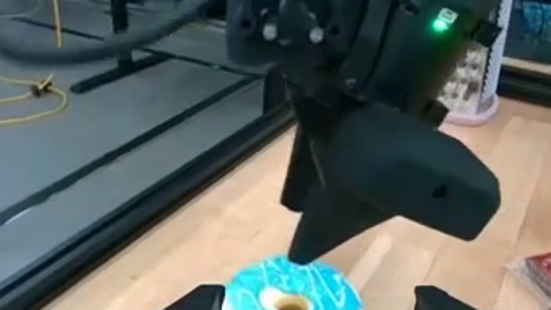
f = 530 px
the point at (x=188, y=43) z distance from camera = 11.8 feet.
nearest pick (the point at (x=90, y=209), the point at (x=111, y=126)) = The point at (x=90, y=209).
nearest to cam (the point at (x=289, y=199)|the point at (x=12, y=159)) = The point at (x=289, y=199).
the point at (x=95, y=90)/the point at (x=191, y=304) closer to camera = The point at (x=191, y=304).
